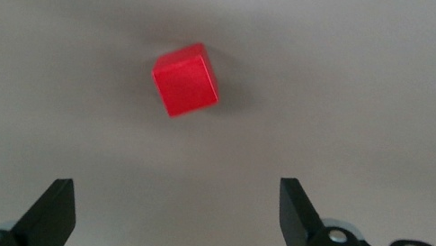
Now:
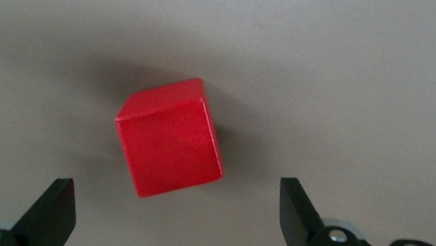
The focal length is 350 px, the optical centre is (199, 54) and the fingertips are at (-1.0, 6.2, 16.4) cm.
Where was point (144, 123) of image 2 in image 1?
[169, 73]
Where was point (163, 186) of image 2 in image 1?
[183, 110]
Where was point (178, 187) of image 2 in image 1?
[191, 110]
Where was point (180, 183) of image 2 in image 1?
[193, 107]
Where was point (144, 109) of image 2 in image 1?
[169, 65]
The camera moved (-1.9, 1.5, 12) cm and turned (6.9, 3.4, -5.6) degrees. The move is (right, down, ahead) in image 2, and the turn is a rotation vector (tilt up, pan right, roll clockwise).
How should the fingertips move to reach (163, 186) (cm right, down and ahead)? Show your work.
Same point in image 1: (183, 110)
Lens distortion: small
Without the rotation = (183, 110) rotated by (-6.9, -3.4, 5.6) degrees = (154, 152)
Parallax in y = 152 - 186 = -34 px
Pixels from centre = 152 - 54 = 98 px
Depth = (focal length * move down - pixels from centre * move ahead) / parallax = (350 * 1.5 - 98 * 12) / (-34) = (525 - 1176) / (-34) = -651 / (-34) = 19.1 cm
Right of the camera = (x - centre x) * depth / focal length = (163 - 199) * 19.1 / 350 = -2.0 cm
Down from the camera = (y - centre y) * depth / focal length = (186 - 54) * 19.1 / 350 = 7.2 cm
Offset = (right, down, depth) - fingertips = (-2.0, 7.2, 19.1) - (-1.0, 6.2, 16.4) = (-1.0, 1.0, 2.7) cm
Would closing now pinch that exact spot? no
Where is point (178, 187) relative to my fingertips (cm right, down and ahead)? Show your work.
Same point in image 1: (191, 110)
Lens distortion: small
Without the rotation = (191, 110) rotated by (-6.9, -3.4, 5.6) degrees = (162, 152)
Parallax in y = 152 - 187 = -35 px
Pixels from centre = 152 - 54 = 98 px
Depth = (focal length * move down - pixels from centre * move ahead) / parallax = (350 * 1.5 - 98 * 12) / (-35) = (525 - 1176) / (-35) = -651 / (-35) = 18.6 cm
Right of the camera = (x - centre x) * depth / focal length = (178 - 199) * 18.6 / 350 = -1.1 cm
Down from the camera = (y - centre y) * depth / focal length = (187 - 54) * 18.6 / 350 = 7.1 cm
Offset = (right, down, depth) - fingertips = (-1.1, 7.1, 18.6) - (-1.0, 6.2, 16.4) = (-0.1, 0.9, 2.2) cm
Would closing now pinch that exact spot? no
